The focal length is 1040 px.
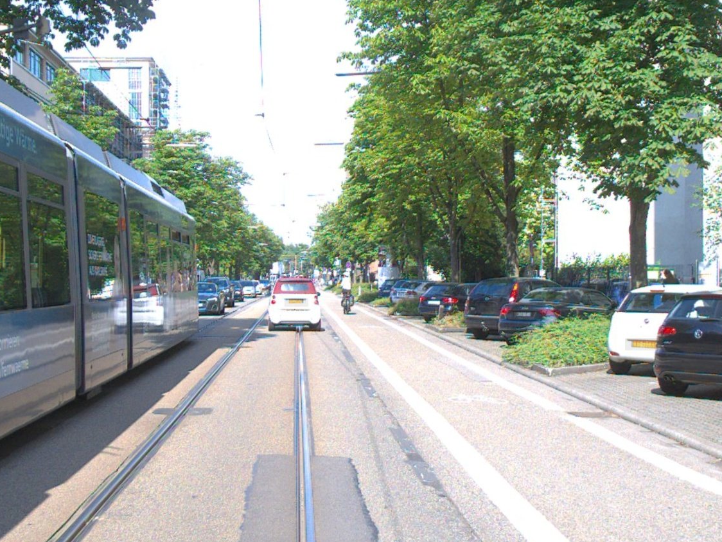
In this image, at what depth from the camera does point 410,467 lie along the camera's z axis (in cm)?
873

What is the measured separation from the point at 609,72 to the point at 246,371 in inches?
319

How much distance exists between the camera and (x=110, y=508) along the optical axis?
6962mm

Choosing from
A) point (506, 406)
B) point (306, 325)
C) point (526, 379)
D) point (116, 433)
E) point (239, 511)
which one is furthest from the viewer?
point (306, 325)

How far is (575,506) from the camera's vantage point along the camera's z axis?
7364mm

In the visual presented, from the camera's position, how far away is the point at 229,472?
8348mm

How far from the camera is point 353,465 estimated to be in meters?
8.54

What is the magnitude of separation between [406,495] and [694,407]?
666 cm

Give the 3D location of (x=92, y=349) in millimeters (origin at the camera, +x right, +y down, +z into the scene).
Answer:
(-3112, 866, 11895)

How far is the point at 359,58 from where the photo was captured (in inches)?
1312

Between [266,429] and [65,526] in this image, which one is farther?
[266,429]

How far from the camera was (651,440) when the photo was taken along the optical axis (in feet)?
35.8

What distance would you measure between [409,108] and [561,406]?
26.7 m

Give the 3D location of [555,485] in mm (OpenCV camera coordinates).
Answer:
(1514, 1595, 8169)

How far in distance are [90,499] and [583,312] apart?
15.4 m

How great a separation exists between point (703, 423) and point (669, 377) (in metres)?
2.90

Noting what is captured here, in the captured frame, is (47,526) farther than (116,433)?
No

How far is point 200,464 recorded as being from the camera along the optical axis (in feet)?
28.1

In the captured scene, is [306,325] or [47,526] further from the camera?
[306,325]

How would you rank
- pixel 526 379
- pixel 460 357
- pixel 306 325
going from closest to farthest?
pixel 526 379 → pixel 460 357 → pixel 306 325

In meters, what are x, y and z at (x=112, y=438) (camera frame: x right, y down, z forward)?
(-2.42, 1.55, 9.98)

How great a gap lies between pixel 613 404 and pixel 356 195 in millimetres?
47535

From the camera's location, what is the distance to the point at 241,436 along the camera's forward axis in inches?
398
